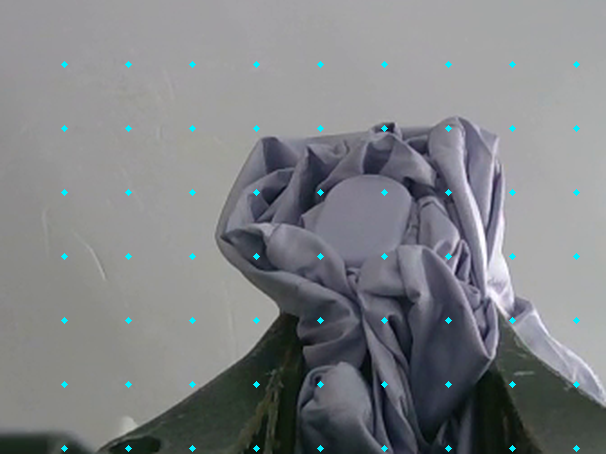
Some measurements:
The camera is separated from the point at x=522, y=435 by 3.0 inches.
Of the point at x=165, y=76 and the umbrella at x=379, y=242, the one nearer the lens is the umbrella at x=379, y=242.
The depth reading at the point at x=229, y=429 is 3.3 inches.
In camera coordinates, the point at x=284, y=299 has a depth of 4.5 inches.
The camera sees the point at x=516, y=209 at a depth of 32.2 inches.
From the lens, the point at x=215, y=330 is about 31.5 inches away.
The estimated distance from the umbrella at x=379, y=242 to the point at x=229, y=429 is 1.7 inches.
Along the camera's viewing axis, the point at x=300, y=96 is 32.4 inches out.
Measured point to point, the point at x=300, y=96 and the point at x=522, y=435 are 30.2 inches apart.
